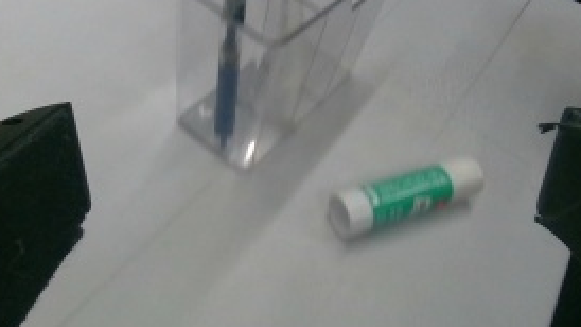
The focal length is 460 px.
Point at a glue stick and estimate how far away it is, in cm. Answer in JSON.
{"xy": [406, 198], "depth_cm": 25.9}
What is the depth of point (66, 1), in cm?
33.1
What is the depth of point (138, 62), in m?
0.311
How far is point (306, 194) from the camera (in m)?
0.276
